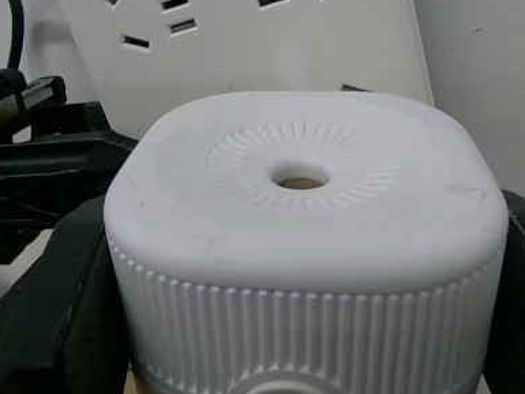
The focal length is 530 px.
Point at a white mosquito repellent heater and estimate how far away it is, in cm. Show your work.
Location: (302, 214)
Endpoints: (117, 281), (498, 281)
Apparent size = 498 − 117 = 381 px
Physical size ≈ 5.0 cm
Distance from the camera = focal length × physical size ÷ apparent size = 530 × 5.0 ÷ 381 = 7.0 cm
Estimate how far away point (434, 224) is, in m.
0.066
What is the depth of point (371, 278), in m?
0.061
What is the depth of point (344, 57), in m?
0.138
